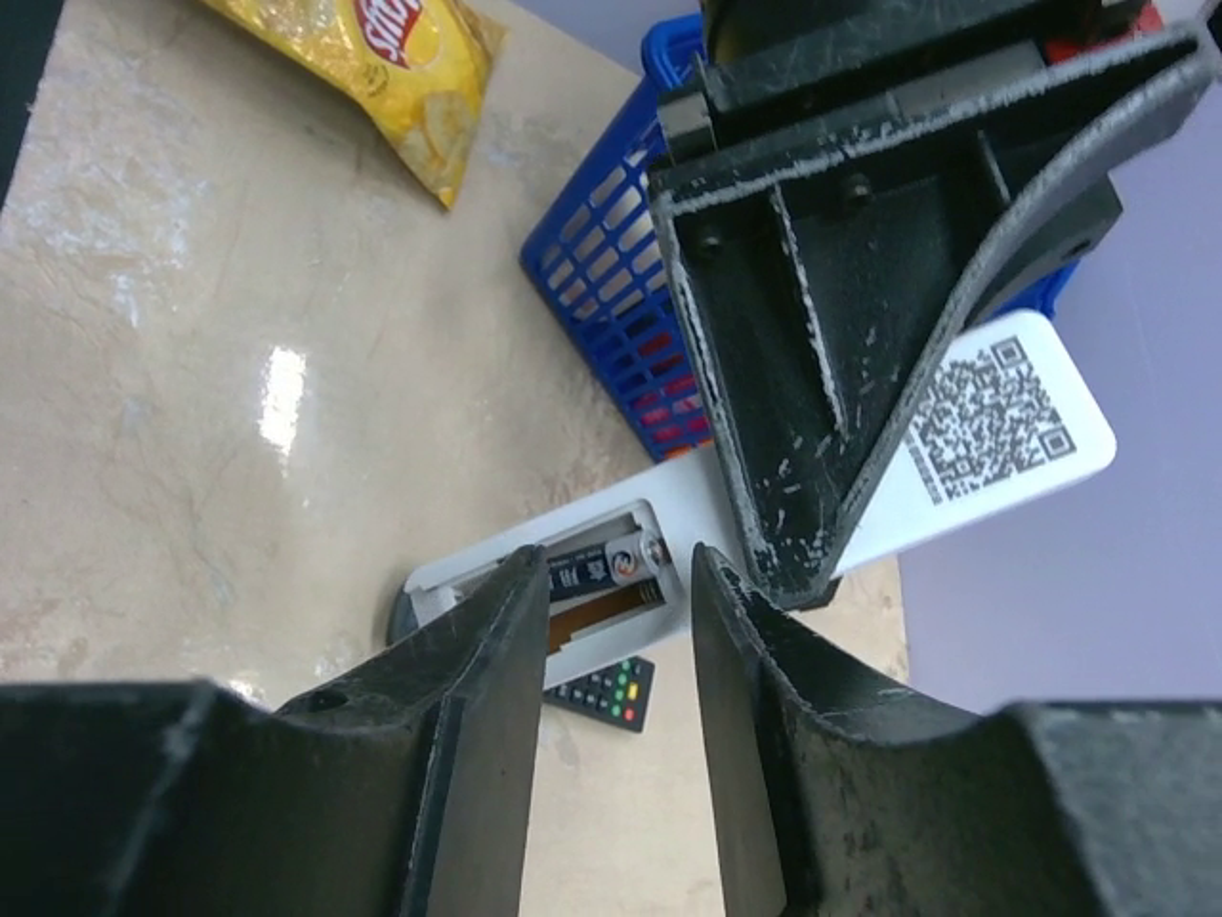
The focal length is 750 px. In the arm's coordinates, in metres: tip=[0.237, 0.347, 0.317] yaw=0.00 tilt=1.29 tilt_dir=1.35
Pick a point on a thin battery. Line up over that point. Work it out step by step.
Thin battery: at (631, 558)
Where the gripper would land: (574, 573)
Offset right in the image ≈ 0.008 m
Offset up in the image ≈ 0.003 m
Image right, in the arm's axes = (cos(yaw), sin(yaw)) = (cos(0.00), sin(0.00)) = (1.000, 0.000)
Image up, in the arm's axes = (-sin(yaw), cos(yaw)) = (0.000, 1.000)
Move = offset right × image right + offset up × image up = 0.008 × (1.000, 0.000) + 0.003 × (0.000, 1.000) = (0.008, 0.003) m
Target = tip + move = (0.237, 0.347) + (0.008, 0.003) = (0.245, 0.350) m
Distance to move = √(0.008² + 0.003²) = 0.009 m
Lined up to begin with (within 0.02 m)? 0.009 < 0.02, so yes
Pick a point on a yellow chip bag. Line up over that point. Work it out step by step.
Yellow chip bag: at (413, 58)
Where the gripper would land: (574, 573)
Offset right in the image ≈ 0.020 m (measured in the arm's xy plane; from this camera angle, the point appears left of the landing spot)
Offset up in the image ≈ 0.371 m
Image right, in the arm's axes = (cos(yaw), sin(yaw)) = (cos(0.00), sin(0.00)) = (1.000, 0.000)
Image up, in the arm's axes = (-sin(yaw), cos(yaw)) = (0.000, 1.000)
Move = offset right × image right + offset up × image up = 0.020 × (1.000, 0.000) + 0.371 × (0.000, 1.000) = (0.020, 0.371) m
Target = tip + move = (0.237, 0.347) + (0.020, 0.371) = (0.257, 0.718) m
Distance to move = √(0.020² + 0.371²) = 0.372 m
Lined up to begin with (within 0.02 m)? 0.372 ≥ 0.02, so no
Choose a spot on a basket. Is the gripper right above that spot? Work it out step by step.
Basket: at (592, 258)
Where the gripper would land: (574, 573)
Offset right in the image ≈ 0.138 m
Offset up in the image ≈ 0.252 m
Image right, in the arm's axes = (cos(yaw), sin(yaw)) = (cos(0.00), sin(0.00)) = (1.000, 0.000)
Image up, in the arm's axes = (-sin(yaw), cos(yaw)) = (0.000, 1.000)
Move = offset right × image right + offset up × image up = 0.138 × (1.000, 0.000) + 0.252 × (0.000, 1.000) = (0.138, 0.252) m
Target = tip + move = (0.237, 0.347) + (0.138, 0.252) = (0.375, 0.599) m
Distance to move = √(0.138² + 0.252²) = 0.287 m
Lined up (within 0.02 m)? 0.287 ≥ 0.02, so no
